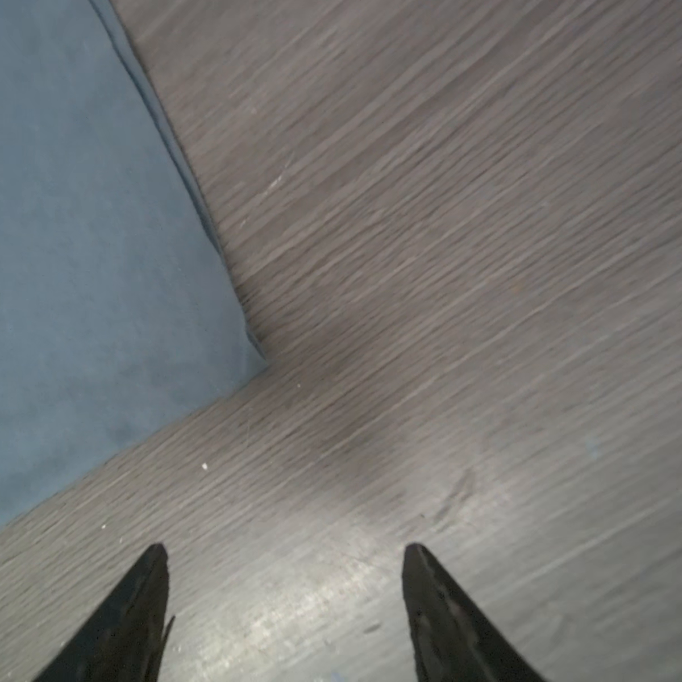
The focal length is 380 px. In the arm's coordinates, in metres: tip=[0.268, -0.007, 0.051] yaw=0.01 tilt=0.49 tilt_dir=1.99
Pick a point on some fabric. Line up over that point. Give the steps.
Fabric: at (3, 308)
Going straight down, the gripper lands at: (309, 493)
Offset right in the image ≈ -0.118 m
Offset up in the image ≈ 0.062 m
Image right, in the arm's axes = (cos(yaw), sin(yaw)) = (cos(0.01), sin(0.01)) = (1.000, 0.010)
Image up, in the arm's axes = (-sin(yaw), cos(yaw)) = (-0.010, 1.000)
Move = offset right × image right + offset up × image up = -0.118 × (1.000, 0.010) + 0.062 × (-0.010, 1.000) = (-0.119, 0.061) m
New position = tip + move = (0.268, -0.007) + (-0.119, 0.061) = (0.149, 0.054) m
Distance to move = √((-0.119)² + 0.061²) = 0.134 m
Lined up to begin with (within 0.02 m)? 0.134 ≥ 0.02, so no
